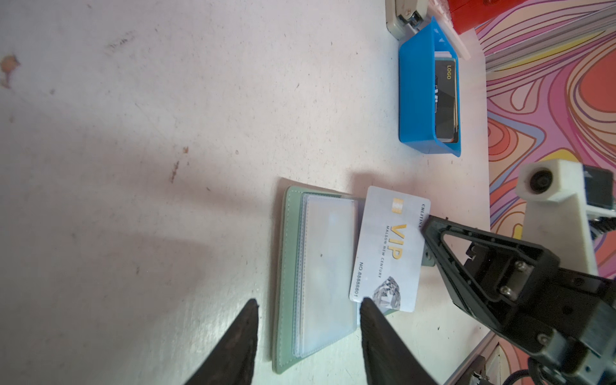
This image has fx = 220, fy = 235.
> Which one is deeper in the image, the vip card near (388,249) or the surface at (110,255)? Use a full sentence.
Looking at the surface at (110,255) and the vip card near (388,249), the one further back is the vip card near (388,249).
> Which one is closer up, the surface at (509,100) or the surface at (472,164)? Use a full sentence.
Measured from the camera, the closer of the surface at (509,100) and the surface at (472,164) is the surface at (472,164).
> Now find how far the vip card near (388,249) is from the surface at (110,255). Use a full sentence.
From the surface at (110,255) to the vip card near (388,249) it is 17.0 cm.
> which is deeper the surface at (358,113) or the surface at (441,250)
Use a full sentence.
Measured from the camera, the farther of the surface at (358,113) and the surface at (441,250) is the surface at (358,113).
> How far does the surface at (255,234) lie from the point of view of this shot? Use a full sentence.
The surface at (255,234) has a depth from the camera of 12.8 cm.
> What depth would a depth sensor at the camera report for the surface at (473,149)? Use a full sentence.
In this image, the depth of the surface at (473,149) is roughly 49.0 cm.
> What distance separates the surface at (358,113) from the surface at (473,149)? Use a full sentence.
The 3D distance between the surface at (358,113) and the surface at (473,149) comes to 43.8 cm.
